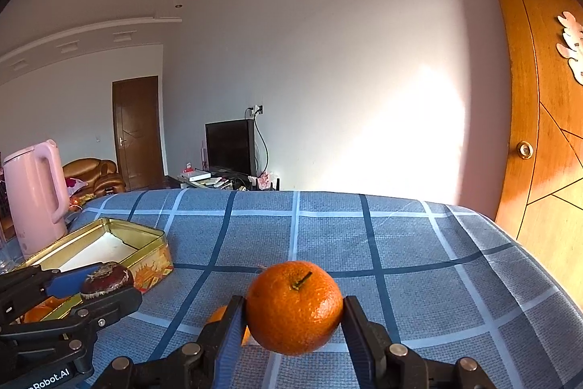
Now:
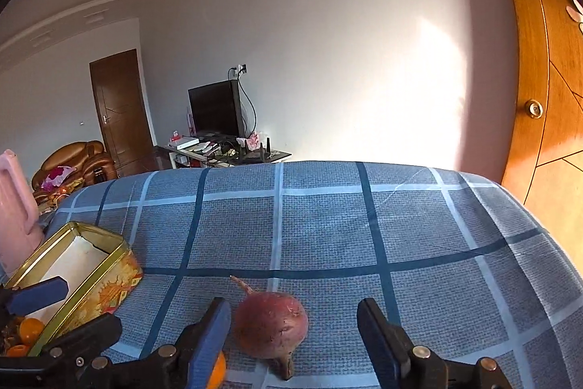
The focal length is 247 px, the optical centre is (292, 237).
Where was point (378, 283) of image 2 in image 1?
[374, 282]
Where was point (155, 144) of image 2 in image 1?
[166, 174]
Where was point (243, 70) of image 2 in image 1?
[260, 110]
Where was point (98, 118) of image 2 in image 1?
[114, 138]
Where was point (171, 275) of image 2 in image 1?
[200, 269]
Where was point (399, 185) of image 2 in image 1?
[393, 212]
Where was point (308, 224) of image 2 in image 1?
[319, 238]
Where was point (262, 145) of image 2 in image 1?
[272, 185]
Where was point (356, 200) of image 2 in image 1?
[358, 222]
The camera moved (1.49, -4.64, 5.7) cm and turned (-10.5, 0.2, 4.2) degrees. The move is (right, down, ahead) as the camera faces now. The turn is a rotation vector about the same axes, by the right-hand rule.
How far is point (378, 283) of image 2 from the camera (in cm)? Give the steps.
Match in image 1: (374, 282)
Lens distortion: small
With the camera's turn undone = (374, 282) rotated by (10.5, -0.2, -4.2) degrees = (373, 230)
Shift in y = 230 - 283 = -53 px
Pixels from centre = 230 - 237 = -7 px
Depth = (focal length · move down - pixels from centre · move ahead) / shift = (247 · (-4.64) - (-7) · 5.7) / (-53) = (-1146.08 - (-39.9)) / (-53) = -1106.18 / (-53) = 20.9 cm
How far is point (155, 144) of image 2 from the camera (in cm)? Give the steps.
Match in image 1: (166, 174)
Lens distortion: too large to triangulate
Estimated depth ≈ 370.7 cm
